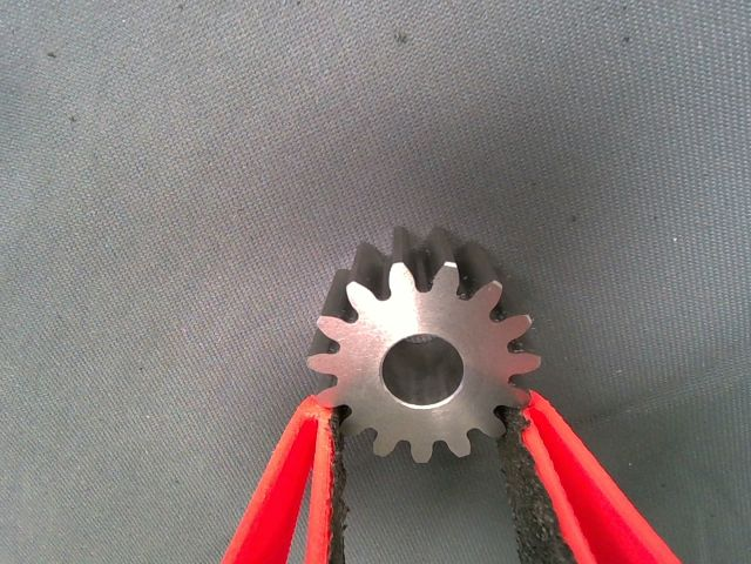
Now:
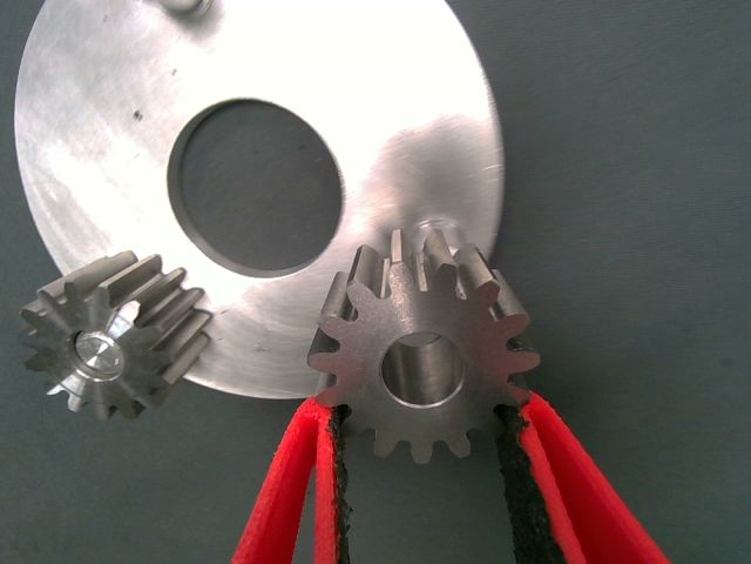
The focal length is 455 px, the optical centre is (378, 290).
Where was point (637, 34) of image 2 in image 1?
out of view
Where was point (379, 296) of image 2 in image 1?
moved
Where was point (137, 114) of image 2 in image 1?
out of view
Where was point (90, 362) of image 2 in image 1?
out of view
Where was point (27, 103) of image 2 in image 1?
out of view
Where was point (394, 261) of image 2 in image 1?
moved
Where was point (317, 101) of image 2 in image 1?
out of view
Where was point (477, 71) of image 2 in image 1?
out of view
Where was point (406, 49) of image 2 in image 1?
out of view
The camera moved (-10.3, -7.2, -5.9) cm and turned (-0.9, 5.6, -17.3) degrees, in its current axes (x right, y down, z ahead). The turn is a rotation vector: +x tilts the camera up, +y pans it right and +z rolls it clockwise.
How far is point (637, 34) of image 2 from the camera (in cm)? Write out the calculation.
Same point in image 1: out of view, so can't triangulate
Depth by eye: about 11.4 cm
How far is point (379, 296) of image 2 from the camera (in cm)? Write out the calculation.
Same point in image 1: it moved, so can't triangulate
Depth by eye: about 7.7 cm
